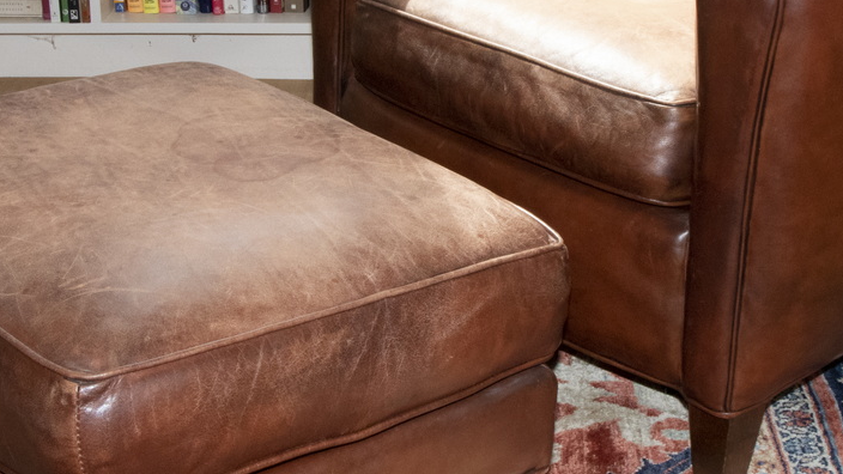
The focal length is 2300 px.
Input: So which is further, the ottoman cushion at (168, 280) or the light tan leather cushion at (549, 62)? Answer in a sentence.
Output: My answer is the light tan leather cushion.
